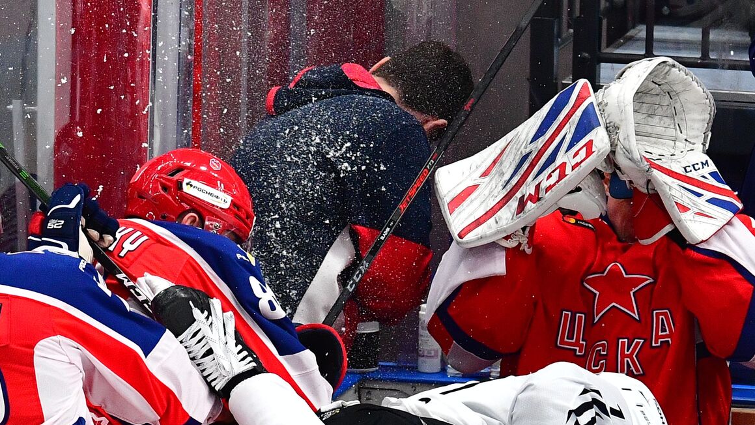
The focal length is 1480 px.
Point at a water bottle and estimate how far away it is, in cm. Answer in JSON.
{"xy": [428, 347], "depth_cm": 405.7}
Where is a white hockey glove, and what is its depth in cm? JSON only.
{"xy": [668, 144], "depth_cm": 301.6}
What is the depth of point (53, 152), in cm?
372.5
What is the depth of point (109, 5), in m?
3.686
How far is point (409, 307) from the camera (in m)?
4.074
